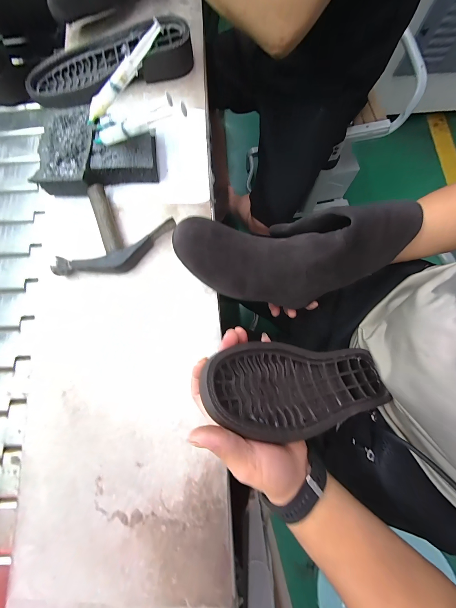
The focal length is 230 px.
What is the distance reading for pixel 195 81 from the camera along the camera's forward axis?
409mm

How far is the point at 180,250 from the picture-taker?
26.3 centimetres

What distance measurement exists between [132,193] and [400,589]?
536 millimetres

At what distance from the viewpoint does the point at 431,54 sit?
89.9cm

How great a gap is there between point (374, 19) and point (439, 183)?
1.39m

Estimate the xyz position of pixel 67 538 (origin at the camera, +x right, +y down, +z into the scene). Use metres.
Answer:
(-0.178, 0.261, 0.258)

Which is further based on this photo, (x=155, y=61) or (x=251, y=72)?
(x=251, y=72)

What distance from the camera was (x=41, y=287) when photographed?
1.241 feet

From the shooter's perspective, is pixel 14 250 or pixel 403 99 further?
pixel 403 99

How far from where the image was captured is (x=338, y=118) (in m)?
0.67

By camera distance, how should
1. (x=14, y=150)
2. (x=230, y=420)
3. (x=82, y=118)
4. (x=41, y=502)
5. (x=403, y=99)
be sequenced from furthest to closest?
(x=403, y=99)
(x=14, y=150)
(x=82, y=118)
(x=41, y=502)
(x=230, y=420)

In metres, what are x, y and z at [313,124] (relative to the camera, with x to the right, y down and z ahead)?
(0.251, -0.524, 0.677)

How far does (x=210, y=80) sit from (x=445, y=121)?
1251 millimetres

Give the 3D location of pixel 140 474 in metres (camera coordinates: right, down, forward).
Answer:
(-0.102, 0.198, 0.269)

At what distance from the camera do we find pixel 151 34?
28.9 centimetres

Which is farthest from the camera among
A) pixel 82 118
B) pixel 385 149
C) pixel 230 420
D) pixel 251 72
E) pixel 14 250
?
pixel 385 149

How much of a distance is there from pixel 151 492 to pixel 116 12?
0.74 meters

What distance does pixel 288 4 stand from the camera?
351 mm

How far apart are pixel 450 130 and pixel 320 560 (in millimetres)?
1857

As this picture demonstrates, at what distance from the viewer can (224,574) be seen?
0.25m

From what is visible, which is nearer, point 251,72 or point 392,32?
point 392,32

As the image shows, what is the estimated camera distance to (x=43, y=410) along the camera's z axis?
290 millimetres

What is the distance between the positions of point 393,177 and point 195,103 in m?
1.46
